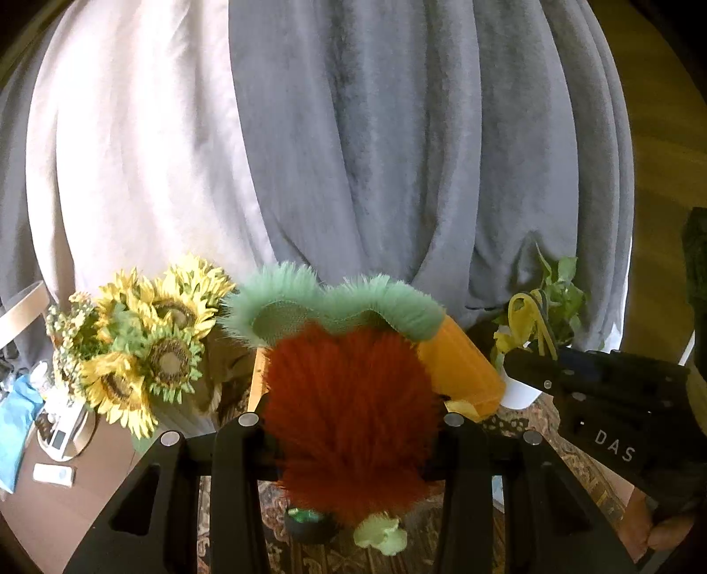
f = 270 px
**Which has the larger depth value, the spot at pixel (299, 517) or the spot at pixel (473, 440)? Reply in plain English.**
The spot at pixel (299, 517) is more distant.

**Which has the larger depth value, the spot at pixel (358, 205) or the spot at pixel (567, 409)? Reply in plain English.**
The spot at pixel (358, 205) is more distant.

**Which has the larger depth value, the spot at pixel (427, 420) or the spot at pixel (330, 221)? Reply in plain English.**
The spot at pixel (330, 221) is more distant.

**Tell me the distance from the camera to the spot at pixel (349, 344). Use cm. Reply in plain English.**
9.2 centimeters, roughly.

